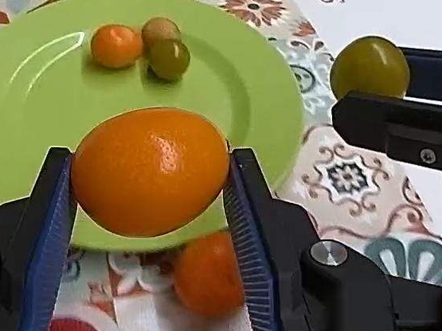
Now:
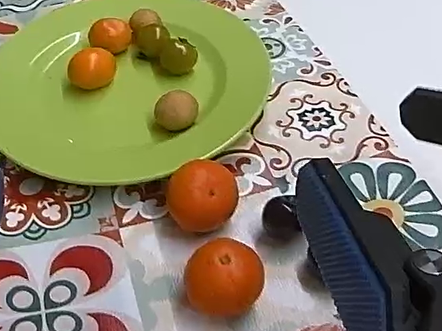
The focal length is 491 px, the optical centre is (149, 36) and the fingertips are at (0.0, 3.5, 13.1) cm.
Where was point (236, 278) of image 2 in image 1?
out of view
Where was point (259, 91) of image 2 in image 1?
[287, 138]
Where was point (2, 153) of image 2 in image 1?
out of view
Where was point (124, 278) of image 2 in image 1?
out of view
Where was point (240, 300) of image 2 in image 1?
out of view
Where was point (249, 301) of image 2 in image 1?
out of view
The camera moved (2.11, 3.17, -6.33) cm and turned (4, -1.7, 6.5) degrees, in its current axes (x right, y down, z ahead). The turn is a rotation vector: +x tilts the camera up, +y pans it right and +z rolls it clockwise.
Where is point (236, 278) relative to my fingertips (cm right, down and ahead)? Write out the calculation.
Same point in image 1: out of view, so can't triangulate
Estimated depth: about 20.4 cm
Right of the camera: about 4.0 cm
Down from the camera: about 11.1 cm
From the fingertips = (right, down, depth) - fingertips = (4.0, 11.1, 20.4) - (0.0, 3.5, 13.1) = (4.0, 7.6, 7.3) cm
Between the fingers? no
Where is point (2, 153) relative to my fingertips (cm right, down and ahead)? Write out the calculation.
Same point in image 1: out of view, so can't triangulate
Estimated depth: about 29.6 cm
Right of the camera: about -9.4 cm
Down from the camera: about 7.4 cm
From the fingertips = (right, down, depth) - fingertips = (-9.4, 7.4, 29.6) - (0.0, 3.5, 13.1) = (-9.4, 3.9, 16.5) cm
Between the fingers? no
